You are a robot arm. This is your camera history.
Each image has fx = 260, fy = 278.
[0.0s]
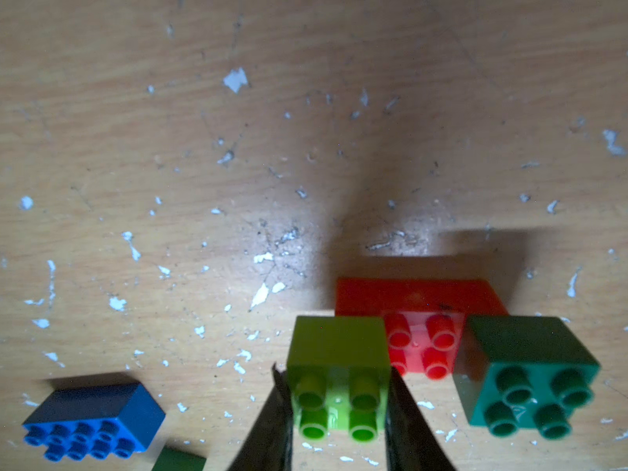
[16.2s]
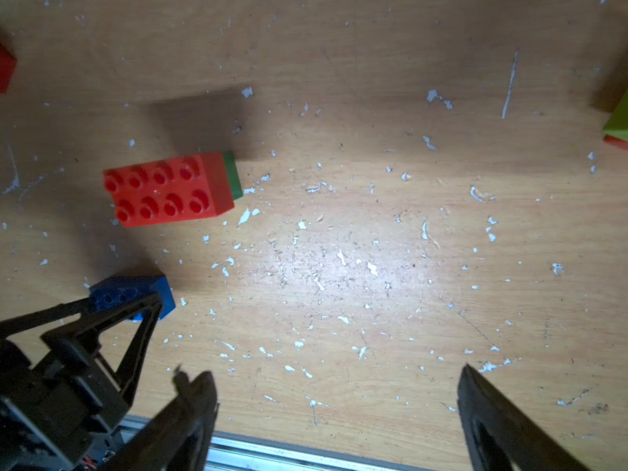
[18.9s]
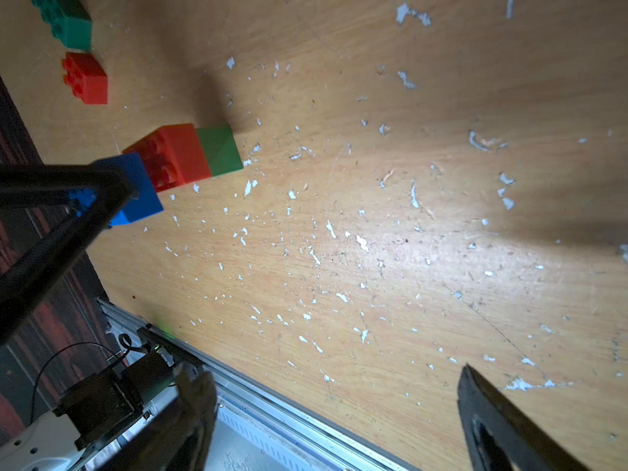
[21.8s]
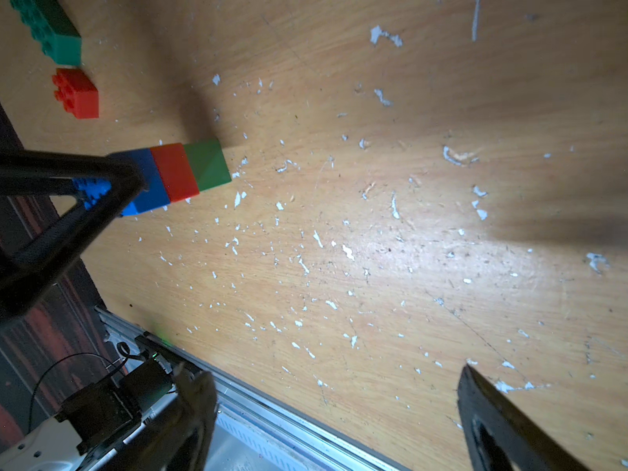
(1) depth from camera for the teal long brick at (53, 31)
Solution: The teal long brick at (53, 31) sits about 10.0 in away.
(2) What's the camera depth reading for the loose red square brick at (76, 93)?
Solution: 10.8 in.
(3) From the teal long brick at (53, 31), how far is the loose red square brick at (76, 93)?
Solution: Around 1.8 in, point to point.
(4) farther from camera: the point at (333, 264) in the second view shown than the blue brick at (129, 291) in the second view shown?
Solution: No
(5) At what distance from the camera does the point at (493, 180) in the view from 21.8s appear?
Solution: The point at (493, 180) in the view from 21.8s sits about 4.5 in away.
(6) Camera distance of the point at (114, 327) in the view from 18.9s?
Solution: About 26.9 in.
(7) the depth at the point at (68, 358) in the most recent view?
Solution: Roughly 26.1 in from the viewpoint.
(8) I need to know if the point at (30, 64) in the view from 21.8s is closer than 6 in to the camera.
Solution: No
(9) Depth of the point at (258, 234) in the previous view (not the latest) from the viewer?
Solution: About 9.0 in.
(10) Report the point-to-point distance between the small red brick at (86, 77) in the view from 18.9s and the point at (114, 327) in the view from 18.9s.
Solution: Best guess: 23.9 in.
